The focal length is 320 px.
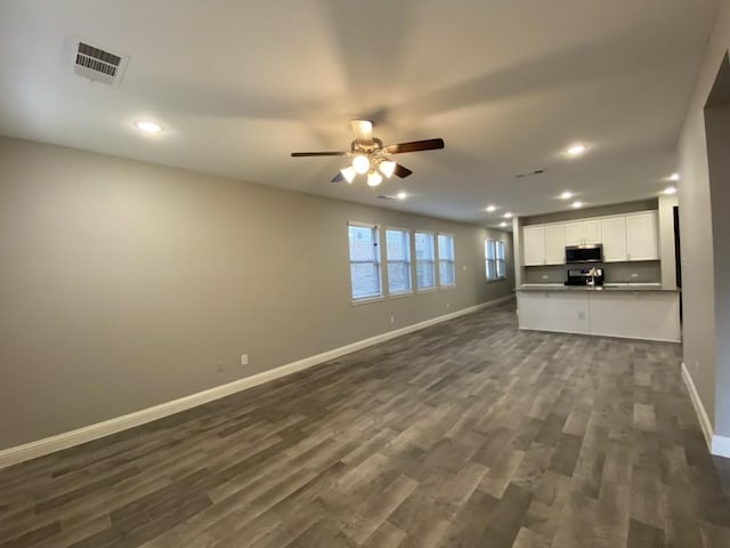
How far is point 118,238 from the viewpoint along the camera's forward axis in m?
3.13

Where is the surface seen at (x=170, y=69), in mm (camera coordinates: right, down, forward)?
(-1153, -1214, 1875)

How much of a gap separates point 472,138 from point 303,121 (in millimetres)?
1595

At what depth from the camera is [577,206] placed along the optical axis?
694 centimetres

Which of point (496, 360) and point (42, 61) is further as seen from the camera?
point (496, 360)

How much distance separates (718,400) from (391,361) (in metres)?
3.40

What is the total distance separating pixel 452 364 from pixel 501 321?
3.63 metres

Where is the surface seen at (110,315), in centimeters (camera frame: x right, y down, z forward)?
(-248, 40, 307)

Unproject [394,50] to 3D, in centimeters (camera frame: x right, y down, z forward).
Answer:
(16, -126, 179)

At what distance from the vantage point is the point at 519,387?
3625mm

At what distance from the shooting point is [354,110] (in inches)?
95.0

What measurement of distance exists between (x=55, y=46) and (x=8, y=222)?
5.92 ft

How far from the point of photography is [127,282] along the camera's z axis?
3.18 metres

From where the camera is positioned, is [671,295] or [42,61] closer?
[42,61]

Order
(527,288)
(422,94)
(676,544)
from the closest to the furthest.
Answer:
1. (676,544)
2. (422,94)
3. (527,288)

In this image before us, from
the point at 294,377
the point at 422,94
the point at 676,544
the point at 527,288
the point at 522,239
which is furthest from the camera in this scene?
the point at 522,239

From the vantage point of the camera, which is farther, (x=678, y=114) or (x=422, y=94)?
(x=678, y=114)

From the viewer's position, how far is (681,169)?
3213 mm

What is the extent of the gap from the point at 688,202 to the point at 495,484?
9.83 feet

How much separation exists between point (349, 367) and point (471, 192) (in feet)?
11.2

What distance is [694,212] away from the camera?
2623 mm

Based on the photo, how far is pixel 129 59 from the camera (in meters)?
1.78

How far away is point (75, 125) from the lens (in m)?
2.48
